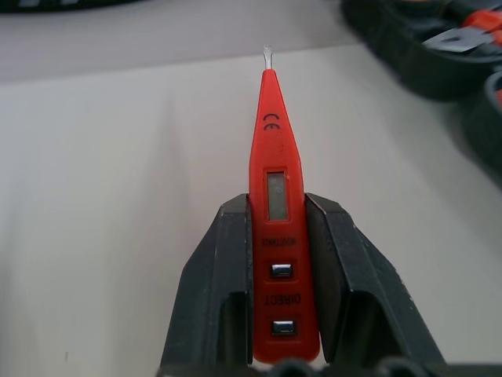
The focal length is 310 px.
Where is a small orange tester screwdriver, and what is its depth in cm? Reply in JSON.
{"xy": [274, 197], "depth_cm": 8.8}
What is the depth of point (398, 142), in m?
0.172
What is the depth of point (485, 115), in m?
0.153
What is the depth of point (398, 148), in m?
0.168
